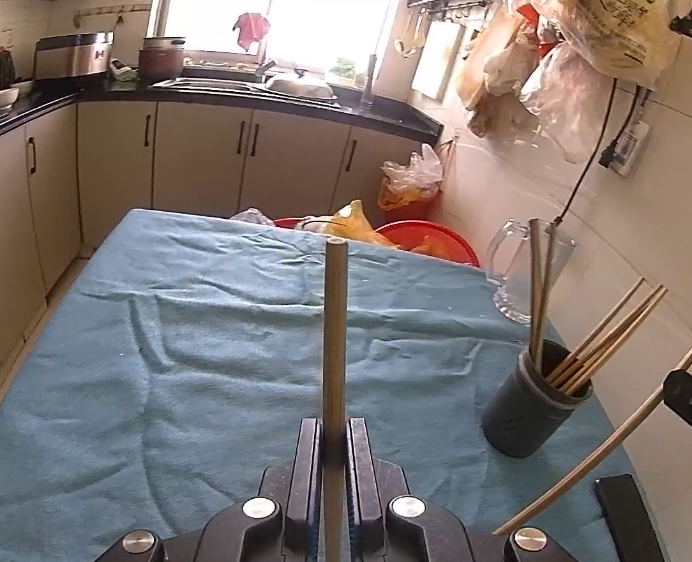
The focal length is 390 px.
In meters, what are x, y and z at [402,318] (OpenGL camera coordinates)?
(0.071, -0.046, -0.487)

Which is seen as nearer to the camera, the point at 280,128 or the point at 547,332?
the point at 547,332

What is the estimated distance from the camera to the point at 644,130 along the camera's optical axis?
524 mm

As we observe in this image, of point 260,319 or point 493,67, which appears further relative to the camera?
point 493,67

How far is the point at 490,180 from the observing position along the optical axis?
1.059 metres

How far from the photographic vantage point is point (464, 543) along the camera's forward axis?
0.062m

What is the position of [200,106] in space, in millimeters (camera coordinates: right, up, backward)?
(-523, 655, -1276)

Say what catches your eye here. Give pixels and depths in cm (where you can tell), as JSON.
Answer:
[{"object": "blue cloth", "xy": [184, 363], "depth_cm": 34.0}, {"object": "black phone", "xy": [634, 538], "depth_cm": 26.4}, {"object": "dark grey cup", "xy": [535, 407], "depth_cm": 31.3}, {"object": "wooden chopstick", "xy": [335, 337], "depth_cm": 11.1}, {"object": "glass mug", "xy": [519, 267]}]

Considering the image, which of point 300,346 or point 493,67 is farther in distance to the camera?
point 493,67

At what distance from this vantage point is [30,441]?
217 mm

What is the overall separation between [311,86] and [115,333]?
4.588 feet

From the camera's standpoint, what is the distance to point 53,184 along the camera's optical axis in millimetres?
1130

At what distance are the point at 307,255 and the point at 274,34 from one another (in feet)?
5.423

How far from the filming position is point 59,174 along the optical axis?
3.827 ft

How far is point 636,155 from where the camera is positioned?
0.549m

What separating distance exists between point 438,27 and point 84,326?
68.67 inches

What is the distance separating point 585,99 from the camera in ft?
2.061

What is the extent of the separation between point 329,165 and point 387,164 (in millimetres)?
246
